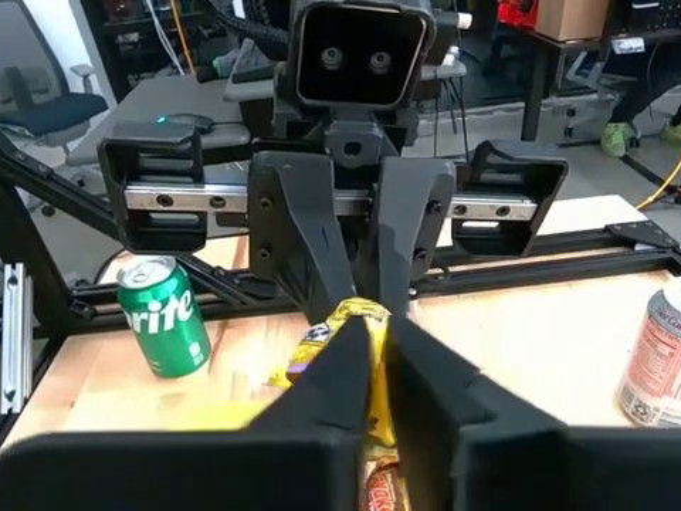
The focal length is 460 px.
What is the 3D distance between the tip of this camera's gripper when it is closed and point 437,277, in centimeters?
45.5

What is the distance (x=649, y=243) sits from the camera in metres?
0.56

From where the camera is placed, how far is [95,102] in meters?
2.81

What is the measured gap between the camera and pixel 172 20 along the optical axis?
9.557ft

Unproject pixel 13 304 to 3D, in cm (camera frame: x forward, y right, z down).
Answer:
(48.0, -34.6, 5.2)

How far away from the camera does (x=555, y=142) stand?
114.16 inches

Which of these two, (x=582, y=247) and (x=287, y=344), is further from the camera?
(x=582, y=247)

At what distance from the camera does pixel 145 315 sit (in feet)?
1.37

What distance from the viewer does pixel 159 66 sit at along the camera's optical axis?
327.7 centimetres

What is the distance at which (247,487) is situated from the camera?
0.115 ft

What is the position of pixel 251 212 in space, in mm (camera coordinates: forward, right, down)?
(170, -33, -16)

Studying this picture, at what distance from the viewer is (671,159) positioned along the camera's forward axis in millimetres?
2533

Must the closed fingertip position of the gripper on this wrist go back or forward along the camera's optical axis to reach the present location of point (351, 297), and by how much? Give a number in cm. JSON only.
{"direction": "forward", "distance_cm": 3.3}

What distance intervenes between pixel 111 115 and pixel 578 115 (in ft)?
10.13

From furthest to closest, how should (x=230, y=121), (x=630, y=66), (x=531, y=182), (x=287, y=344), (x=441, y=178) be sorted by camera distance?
(x=630, y=66)
(x=230, y=121)
(x=287, y=344)
(x=531, y=182)
(x=441, y=178)

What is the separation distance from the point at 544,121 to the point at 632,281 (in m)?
2.99

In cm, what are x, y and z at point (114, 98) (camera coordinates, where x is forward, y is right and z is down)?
(315.2, -156.8, -108.5)

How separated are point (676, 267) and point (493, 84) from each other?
3166mm

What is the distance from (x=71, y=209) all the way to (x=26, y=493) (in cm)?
49.4

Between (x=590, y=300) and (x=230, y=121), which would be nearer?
(x=590, y=300)

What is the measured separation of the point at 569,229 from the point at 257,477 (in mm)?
670

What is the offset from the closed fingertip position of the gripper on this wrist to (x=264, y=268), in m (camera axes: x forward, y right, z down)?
(0.075, -0.040, -0.013)

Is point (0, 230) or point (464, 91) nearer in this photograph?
point (0, 230)

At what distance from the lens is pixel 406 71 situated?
17.5 centimetres

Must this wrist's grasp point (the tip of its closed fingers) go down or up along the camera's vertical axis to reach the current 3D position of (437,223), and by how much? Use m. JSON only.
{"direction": "up", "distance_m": 0.031}

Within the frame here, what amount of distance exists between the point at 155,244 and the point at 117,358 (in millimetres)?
369

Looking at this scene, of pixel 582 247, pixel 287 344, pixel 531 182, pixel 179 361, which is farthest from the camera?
pixel 582 247
